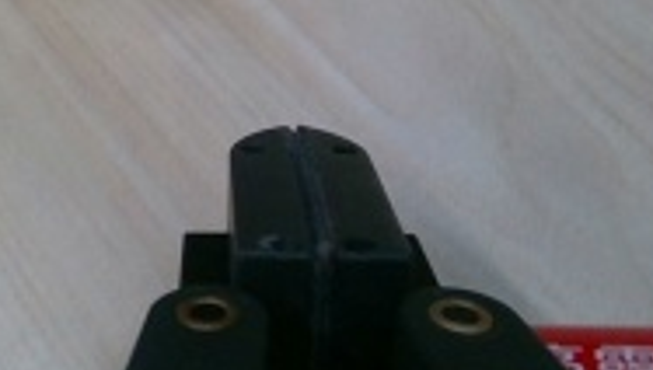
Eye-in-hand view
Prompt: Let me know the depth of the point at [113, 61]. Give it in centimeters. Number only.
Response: 15.2

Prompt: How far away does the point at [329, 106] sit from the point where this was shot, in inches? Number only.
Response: 5.8

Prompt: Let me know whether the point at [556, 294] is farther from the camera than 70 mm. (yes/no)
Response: yes

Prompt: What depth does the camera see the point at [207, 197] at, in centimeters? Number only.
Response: 14.0

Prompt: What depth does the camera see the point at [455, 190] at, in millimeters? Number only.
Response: 141

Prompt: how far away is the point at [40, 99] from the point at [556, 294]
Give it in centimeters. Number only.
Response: 10.3

